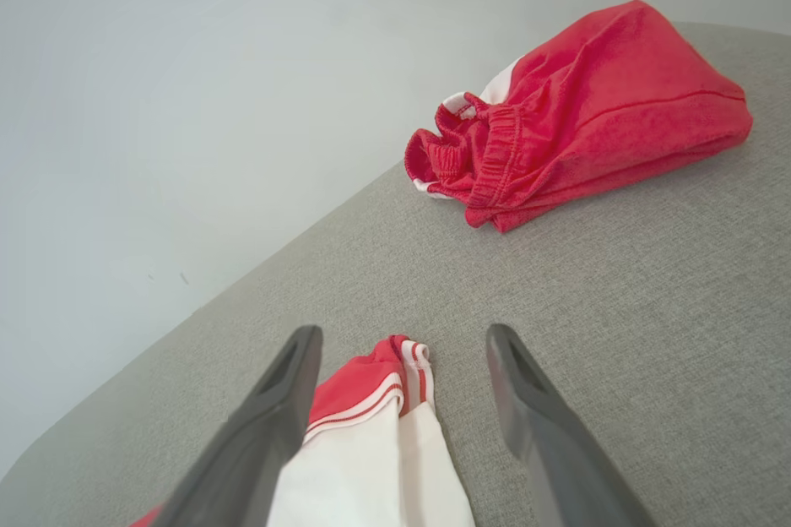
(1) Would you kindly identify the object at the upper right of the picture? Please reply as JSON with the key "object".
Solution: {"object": "bunched-up red garment with some white parts"}
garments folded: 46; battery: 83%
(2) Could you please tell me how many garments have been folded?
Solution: 46 garments have been folded.
(3) Please tell me how long the crumpled garment at (594,117) is. Use cm.
Solution: around 18.4 centimeters
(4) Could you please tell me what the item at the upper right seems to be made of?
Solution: It seems to be made of soft fabric.
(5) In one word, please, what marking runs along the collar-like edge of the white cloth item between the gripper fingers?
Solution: Stripes
